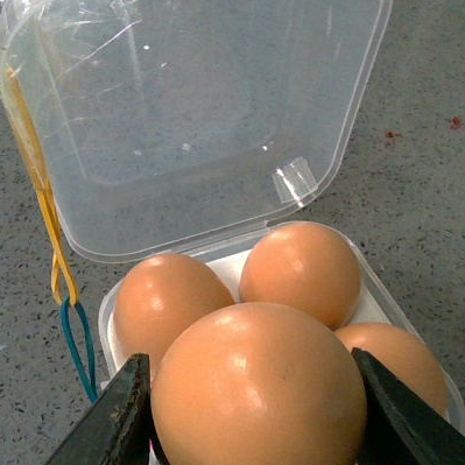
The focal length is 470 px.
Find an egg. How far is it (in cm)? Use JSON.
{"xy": [259, 397], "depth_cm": 7.6}
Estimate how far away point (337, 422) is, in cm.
7.7
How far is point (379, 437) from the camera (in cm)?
8.0
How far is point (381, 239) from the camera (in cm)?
23.1
